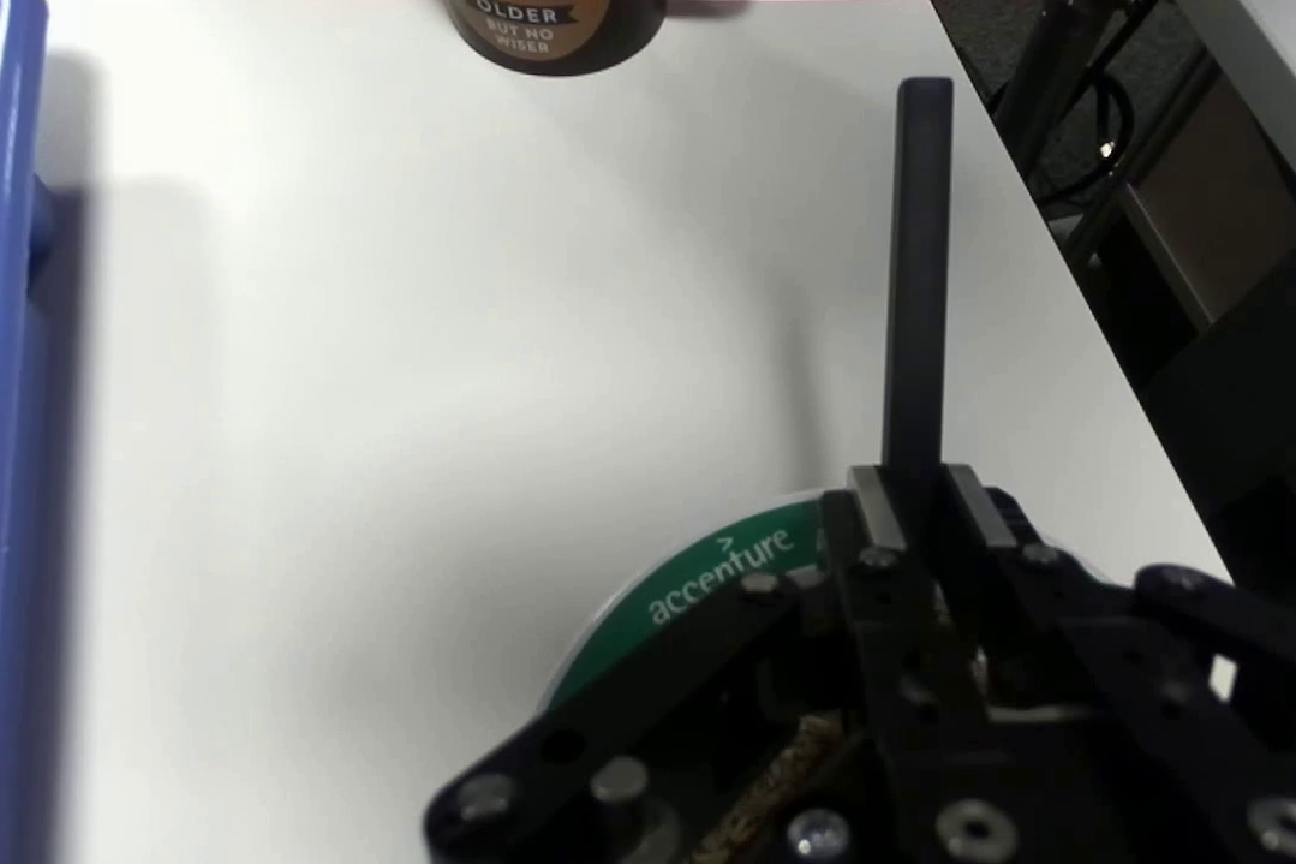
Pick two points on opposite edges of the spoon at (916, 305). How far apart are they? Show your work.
Physical size ≈ 8.2 cm
Edge pixels: (910, 478), (926, 77)
Size in the image = √((926 - 910)² + (478 - 77)²) = 401 px
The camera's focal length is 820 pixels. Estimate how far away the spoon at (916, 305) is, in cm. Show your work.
Distance from the camera = focal length · physical size / size in the image = 820 · 8.2 / 401 = 16.8 cm
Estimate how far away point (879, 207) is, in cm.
30.1
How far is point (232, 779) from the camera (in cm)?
21.1
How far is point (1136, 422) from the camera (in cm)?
26.9
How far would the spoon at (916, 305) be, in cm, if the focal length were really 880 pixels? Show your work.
Distance from the camera = focal length · physical size / size in the image = 880 · 8.2 / 401 = 18.0 cm
